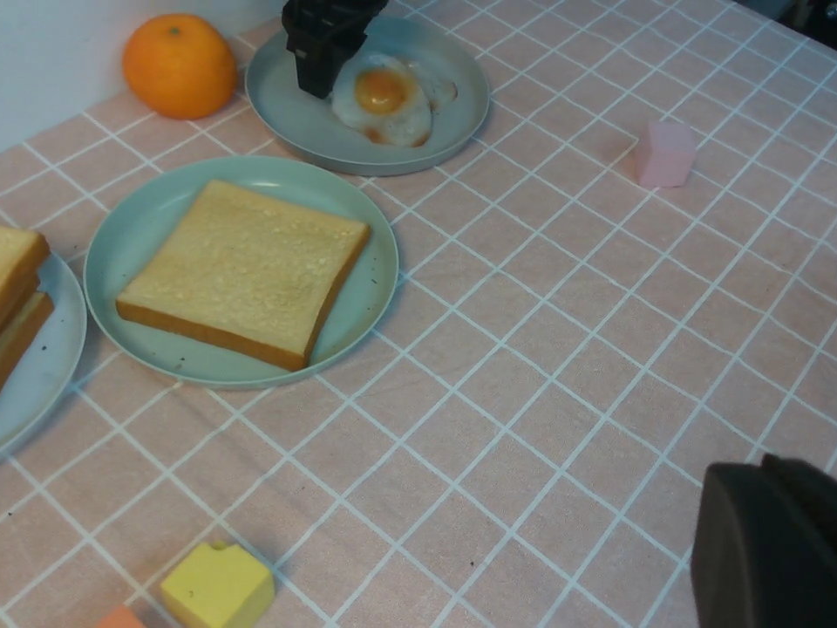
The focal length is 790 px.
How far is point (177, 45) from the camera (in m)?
0.557
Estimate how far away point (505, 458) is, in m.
0.451
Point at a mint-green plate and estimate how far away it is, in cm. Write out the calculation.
Pixel: (130, 236)
Edges: (85, 272), (398, 272)
Span in the image = 398 - 85 = 313 px
Real span ≈ 19.0 cm
Depth = focal length * real span / span in the image = 790 * 19.0 / 313 = 48.0 cm
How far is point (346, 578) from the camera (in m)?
0.399
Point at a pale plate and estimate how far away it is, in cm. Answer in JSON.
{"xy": [17, 415], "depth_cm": 43.2}
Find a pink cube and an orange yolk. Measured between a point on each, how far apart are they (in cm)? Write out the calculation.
Pink cube: pixel (664, 151), depth ≈ 57.8 cm
Orange yolk: pixel (382, 85), depth ≈ 57.8 cm
Gap across the image ≈ 21.2 cm
Depth gap = 57.8 - 57.8 = 0.0 cm
Straight-line distance = sqrt(gap across the image^2 + depth gap^2) = sqrt(21.2^2 + 0.0^2) = 21.2 cm
